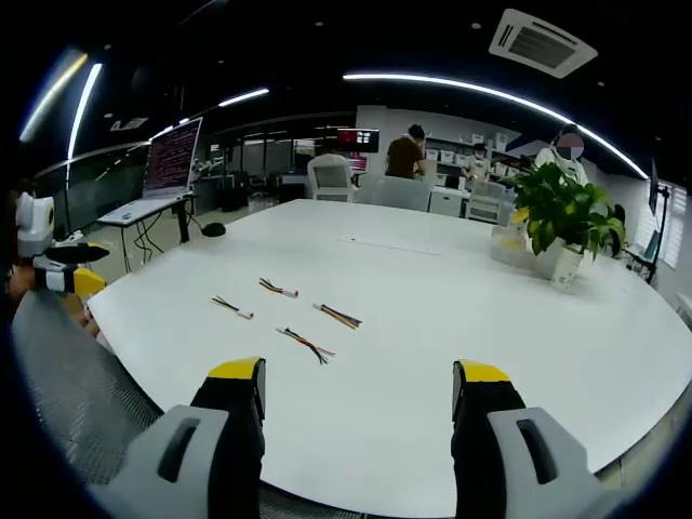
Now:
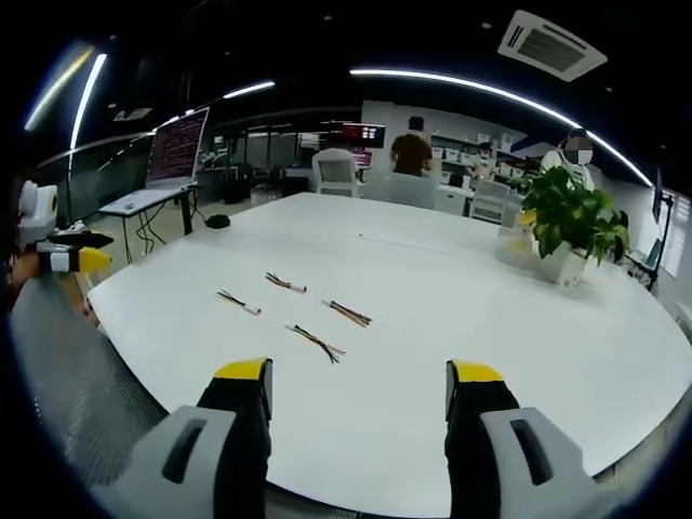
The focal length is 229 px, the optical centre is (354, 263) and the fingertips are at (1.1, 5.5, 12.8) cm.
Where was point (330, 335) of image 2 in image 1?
[320, 337]
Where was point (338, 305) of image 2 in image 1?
[328, 308]
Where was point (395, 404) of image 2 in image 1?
[385, 405]
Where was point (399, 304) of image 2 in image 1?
[390, 306]
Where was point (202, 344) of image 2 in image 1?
[197, 348]
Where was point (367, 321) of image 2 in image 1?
[356, 323]
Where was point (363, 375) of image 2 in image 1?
[353, 376]
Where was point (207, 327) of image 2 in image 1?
[201, 331]
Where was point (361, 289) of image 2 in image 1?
[353, 292]
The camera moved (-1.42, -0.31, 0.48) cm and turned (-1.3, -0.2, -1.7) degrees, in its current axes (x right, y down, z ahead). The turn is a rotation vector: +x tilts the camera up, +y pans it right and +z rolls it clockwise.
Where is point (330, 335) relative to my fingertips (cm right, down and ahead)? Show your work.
Same point in image 1: (320, 337)
Lens distortion: small
With the camera's turn undone = (320, 337) rotated by (1.3, 0.2, 1.7) degrees = (319, 330)
Shift in x = 319 - 330 = -11 px
Pixels from centre = 319 - 354 = -35 px
Depth = (focal length × move right - pixels from centre × move ahead) / shift = (229 × (-1.42) - (-35) × 0.48) / (-11) = (-325.18 - (-16.8)) / (-11) = -308.38 / (-11) = 28.0 cm
Right of the camera ≈ -3.1 cm
Down from the camera ≈ 9.3 cm
Offset = (right, down, depth) - fingertips = (-3.1, 9.3, 28.0) - (1.1, 5.5, 12.8) = (-4.2, 3.8, 15.2) cm
Between the fingers? no
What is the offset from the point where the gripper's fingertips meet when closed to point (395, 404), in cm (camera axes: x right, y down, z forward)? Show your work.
Same point in image 1: (385, 405)
Lens distortion: too large to triangulate
Estimated depth ≈ 19.9 cm
Right of the camera ≈ 4.1 cm
Down from the camera ≈ 14.5 cm
Offset = (right, down, depth) - fingertips = (4.1, 14.5, 19.9) - (1.1, 5.5, 12.8) = (3.0, 9.0, 7.1) cm
Between the fingers? no
